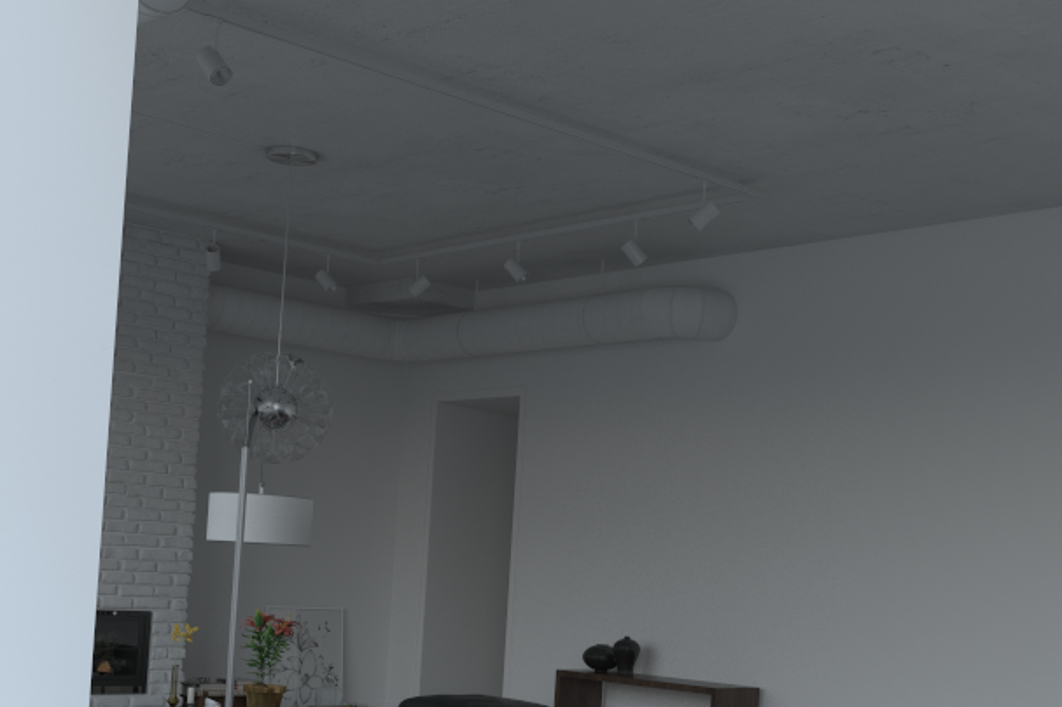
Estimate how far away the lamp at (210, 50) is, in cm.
561.1
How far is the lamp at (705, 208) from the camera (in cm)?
747.4
